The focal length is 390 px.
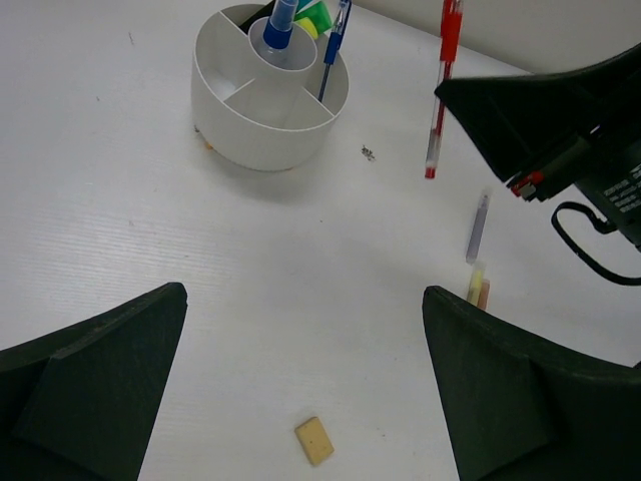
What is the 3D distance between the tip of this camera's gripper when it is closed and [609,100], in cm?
18.6

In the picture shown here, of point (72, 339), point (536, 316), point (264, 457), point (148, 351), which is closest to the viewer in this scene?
point (72, 339)

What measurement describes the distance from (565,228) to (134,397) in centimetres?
60.7

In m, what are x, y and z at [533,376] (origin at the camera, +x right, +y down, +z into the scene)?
(0.041, 0.024, 0.073)

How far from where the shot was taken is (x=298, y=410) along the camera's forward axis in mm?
351

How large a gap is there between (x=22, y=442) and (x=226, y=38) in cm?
36.2

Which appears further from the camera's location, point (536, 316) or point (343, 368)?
point (536, 316)

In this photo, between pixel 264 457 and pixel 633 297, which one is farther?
pixel 633 297

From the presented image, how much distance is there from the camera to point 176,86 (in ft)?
1.40

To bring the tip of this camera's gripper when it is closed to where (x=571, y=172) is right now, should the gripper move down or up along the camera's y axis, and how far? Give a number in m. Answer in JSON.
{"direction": "up", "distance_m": 0.058}

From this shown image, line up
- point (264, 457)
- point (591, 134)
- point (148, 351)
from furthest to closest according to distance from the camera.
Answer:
point (264, 457), point (591, 134), point (148, 351)

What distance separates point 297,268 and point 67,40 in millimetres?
337

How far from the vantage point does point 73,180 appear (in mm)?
356

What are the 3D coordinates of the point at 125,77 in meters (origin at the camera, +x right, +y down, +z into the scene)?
(-0.201, -0.178, 0.409)

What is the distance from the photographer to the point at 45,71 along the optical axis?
0.38 metres

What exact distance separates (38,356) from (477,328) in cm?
9.9

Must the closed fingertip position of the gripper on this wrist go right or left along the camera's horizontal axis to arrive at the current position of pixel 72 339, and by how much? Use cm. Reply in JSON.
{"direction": "left", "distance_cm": 5.1}

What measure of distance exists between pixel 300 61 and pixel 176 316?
285mm

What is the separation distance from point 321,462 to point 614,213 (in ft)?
0.96

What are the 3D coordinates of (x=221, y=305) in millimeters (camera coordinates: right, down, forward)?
(-87, 54, 361)

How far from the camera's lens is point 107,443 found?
0.10 m

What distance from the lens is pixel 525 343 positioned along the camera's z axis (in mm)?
88

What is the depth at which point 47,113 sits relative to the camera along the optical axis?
14.53 inches

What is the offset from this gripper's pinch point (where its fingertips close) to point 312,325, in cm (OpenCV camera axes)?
(0.2, 6.0, 23.3)

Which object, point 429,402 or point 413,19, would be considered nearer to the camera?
point 429,402

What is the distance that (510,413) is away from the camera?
0.267ft

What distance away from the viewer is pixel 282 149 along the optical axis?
0.37m
